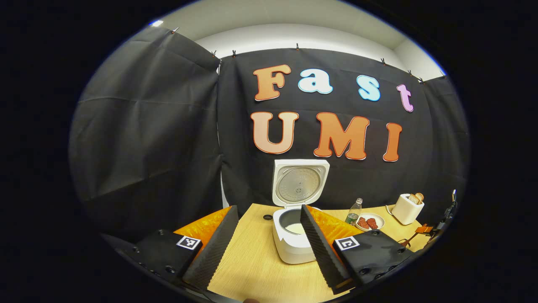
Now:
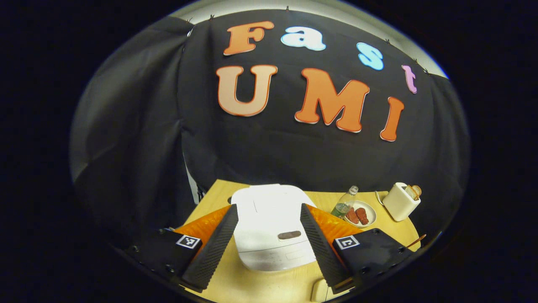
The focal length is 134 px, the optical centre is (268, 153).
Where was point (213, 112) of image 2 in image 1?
[248, 148]
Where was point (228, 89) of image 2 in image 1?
[262, 131]
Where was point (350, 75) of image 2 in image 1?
[353, 112]
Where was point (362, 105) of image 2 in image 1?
[365, 136]
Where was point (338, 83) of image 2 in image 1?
[344, 122]
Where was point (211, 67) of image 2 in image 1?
[244, 108]
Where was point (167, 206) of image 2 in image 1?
hidden
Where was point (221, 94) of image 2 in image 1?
[256, 135]
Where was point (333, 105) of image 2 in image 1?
[341, 140]
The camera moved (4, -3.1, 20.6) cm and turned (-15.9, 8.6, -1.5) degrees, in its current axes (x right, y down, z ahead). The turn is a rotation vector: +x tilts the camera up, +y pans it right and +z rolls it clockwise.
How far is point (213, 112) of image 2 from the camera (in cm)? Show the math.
Match in image 1: (248, 148)
Lens distortion: too large to triangulate
Estimated depth ≈ 69.1 cm
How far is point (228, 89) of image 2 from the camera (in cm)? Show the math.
Match in image 1: (262, 131)
Lens distortion: too large to triangulate
Estimated depth ≈ 59.9 cm
